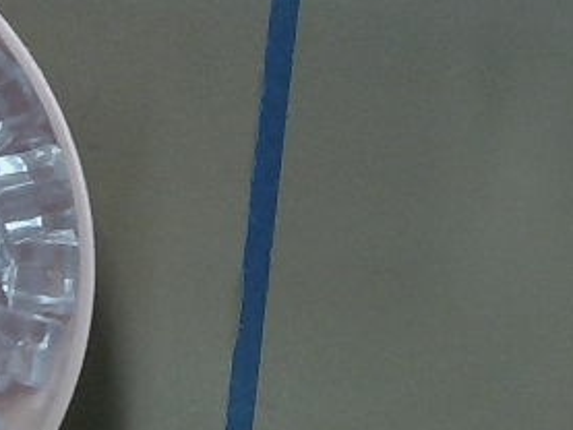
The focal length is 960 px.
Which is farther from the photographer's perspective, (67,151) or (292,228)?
(292,228)

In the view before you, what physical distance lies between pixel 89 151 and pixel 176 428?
0.11 m

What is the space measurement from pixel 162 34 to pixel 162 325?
106mm

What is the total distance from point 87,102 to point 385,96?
107mm

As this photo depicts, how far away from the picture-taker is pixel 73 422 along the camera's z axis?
0.35m

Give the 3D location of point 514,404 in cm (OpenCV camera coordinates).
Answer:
(8.3, 6.9, 35.4)

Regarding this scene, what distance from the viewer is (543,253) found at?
349mm

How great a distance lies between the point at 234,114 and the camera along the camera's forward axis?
343mm

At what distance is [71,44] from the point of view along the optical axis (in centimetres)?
33.9

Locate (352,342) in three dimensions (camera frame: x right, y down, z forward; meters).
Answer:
(0.024, 0.046, 0.351)

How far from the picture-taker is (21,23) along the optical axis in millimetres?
339

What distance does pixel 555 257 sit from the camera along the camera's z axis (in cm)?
34.9

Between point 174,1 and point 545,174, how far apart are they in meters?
0.15

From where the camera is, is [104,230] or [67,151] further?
[104,230]

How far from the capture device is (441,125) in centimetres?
34.4

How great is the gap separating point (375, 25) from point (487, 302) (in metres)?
0.11

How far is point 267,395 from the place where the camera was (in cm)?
35.3

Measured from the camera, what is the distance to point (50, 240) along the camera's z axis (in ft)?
0.96

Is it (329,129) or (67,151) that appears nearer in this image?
(67,151)

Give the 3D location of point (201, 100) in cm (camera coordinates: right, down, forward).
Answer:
(-3.1, -4.1, 34.2)

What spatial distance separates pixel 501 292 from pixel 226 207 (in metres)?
0.10
